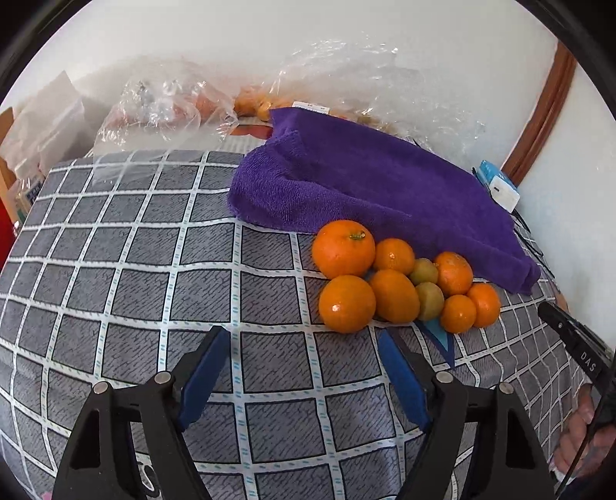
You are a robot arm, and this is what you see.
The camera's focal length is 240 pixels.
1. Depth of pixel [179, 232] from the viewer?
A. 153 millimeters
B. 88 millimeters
A.
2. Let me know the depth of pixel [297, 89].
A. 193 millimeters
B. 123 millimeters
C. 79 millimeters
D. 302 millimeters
D.
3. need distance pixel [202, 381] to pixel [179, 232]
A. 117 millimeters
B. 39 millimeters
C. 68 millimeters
A.
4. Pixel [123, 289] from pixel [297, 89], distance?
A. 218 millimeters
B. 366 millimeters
B.
